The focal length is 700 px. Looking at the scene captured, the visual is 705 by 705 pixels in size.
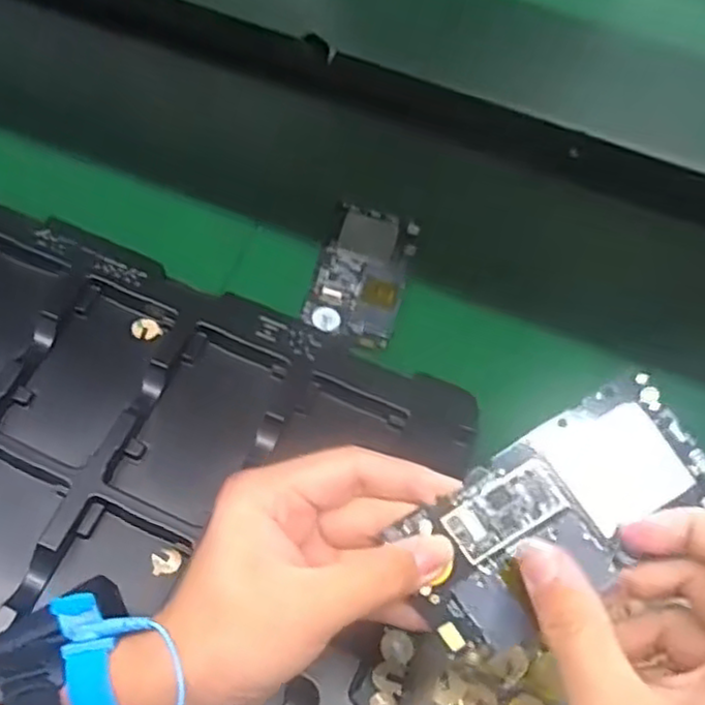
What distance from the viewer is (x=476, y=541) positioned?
0.30 m

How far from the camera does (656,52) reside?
3.039 feet

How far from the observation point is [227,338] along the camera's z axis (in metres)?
0.48

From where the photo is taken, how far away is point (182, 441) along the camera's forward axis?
0.44 metres

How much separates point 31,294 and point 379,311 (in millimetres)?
247

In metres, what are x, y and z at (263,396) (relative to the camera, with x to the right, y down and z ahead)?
(-0.062, 0.031, 0.466)

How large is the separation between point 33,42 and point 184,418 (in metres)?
0.57

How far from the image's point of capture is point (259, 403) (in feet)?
1.52

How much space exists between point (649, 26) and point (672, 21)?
0.02 metres

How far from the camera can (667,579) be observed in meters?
0.29

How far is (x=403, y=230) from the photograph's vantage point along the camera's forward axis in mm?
589

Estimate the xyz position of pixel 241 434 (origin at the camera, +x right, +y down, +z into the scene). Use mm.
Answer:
(-75, 55, 454)

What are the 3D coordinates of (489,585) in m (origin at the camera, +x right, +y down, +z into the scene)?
(0.054, 0.098, 0.294)

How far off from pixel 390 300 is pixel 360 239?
0.06 m

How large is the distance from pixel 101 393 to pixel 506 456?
257 mm

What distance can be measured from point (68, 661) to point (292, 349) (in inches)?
10.48

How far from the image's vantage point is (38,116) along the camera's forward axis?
0.84 m

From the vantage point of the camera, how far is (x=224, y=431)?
45.2 centimetres
